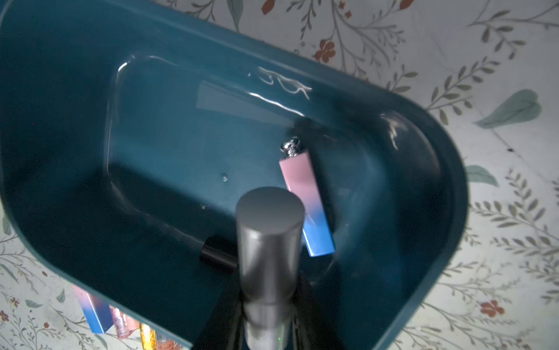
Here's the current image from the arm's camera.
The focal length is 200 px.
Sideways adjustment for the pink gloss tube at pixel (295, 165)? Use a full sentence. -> The lateral move that lines the hand up with the pink gloss tube at pixel (295, 165) is 14mm right.
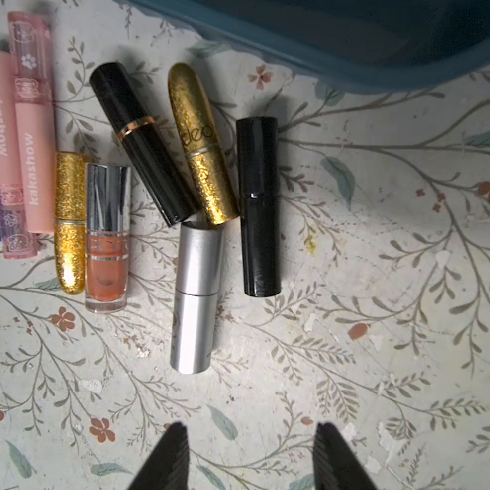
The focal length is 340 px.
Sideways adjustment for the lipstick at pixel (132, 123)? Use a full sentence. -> The lateral move that lines the hand up with the lipstick at pixel (132, 123) is 61mm left.
